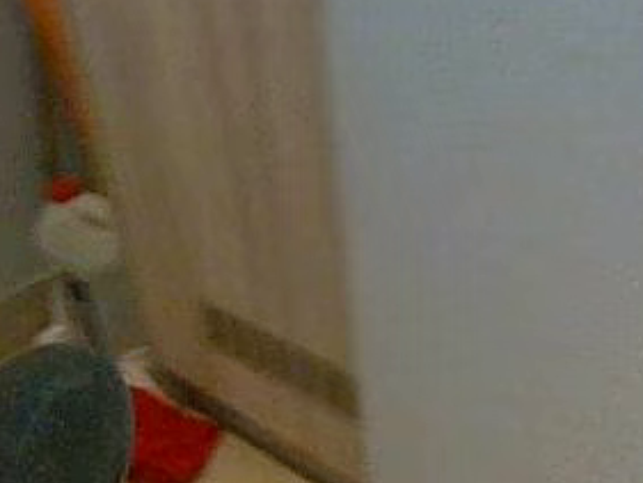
Q1. whats closer to the camera point <136, 252> or point <584, 426>
A1. point <584, 426>

Q2. Is point <479, 156> less than 20 cm out from the lens?
A2. no

Q3. Need depth of point <461, 280> from the camera. Answer in centimetres. Just the number.
A3. 43.3

Q4. camera to point <220, 262> distance pls
Answer in centimetres. Just the number.
A4. 90.4

Q5. When you look at this photo, can you tell me which of the two, point <637, 129> or point <239, 371>, is positioned farther away from the camera that took it?
A5. point <239, 371>

Q6. Distance of point <584, 426> relative to point <637, 129>? Answer in centimetres. Just the number.
A6. 15.5

